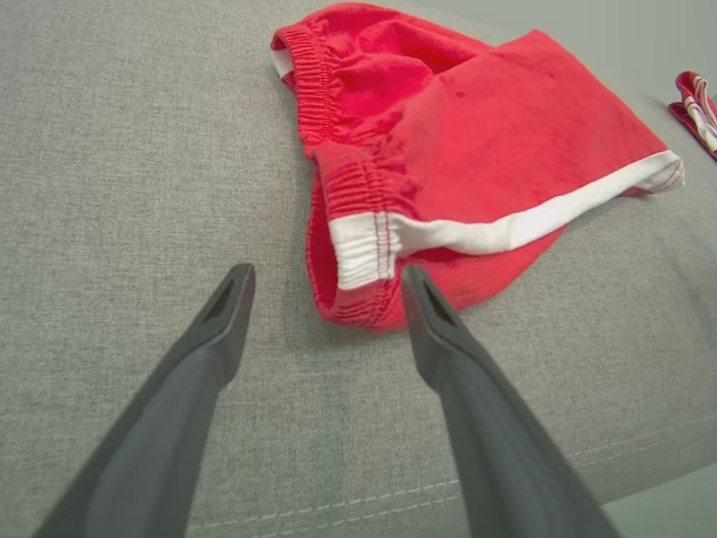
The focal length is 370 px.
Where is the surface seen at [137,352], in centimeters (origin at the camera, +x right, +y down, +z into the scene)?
(-7.9, 3.0, 12.1)

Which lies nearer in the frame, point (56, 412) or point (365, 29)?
point (56, 412)

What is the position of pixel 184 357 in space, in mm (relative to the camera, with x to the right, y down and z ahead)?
(-35, 18, 70)

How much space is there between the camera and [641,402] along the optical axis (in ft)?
0.697

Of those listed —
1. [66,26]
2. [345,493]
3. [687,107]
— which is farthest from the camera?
[687,107]

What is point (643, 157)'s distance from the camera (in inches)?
9.72

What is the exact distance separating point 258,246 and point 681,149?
46.4cm

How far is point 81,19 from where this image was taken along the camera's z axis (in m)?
0.184

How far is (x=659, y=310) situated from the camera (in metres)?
0.243

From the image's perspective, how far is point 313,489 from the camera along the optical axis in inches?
5.10

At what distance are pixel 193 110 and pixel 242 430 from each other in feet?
0.512

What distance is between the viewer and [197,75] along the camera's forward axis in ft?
0.627

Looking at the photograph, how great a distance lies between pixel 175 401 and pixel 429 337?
5.4 centimetres

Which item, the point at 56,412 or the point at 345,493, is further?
the point at 345,493

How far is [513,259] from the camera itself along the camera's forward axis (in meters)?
0.182

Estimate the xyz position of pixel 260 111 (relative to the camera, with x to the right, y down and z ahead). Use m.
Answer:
(-0.054, -0.088, 0.193)

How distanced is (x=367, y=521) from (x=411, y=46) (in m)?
0.265

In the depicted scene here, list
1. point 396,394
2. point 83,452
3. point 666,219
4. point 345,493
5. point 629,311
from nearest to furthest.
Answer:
point 83,452
point 345,493
point 396,394
point 629,311
point 666,219

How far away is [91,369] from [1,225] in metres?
0.067

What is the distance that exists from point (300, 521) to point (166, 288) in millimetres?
97

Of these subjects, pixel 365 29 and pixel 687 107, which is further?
pixel 687 107

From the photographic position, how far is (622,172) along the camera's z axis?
235 mm

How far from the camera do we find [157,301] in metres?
0.130
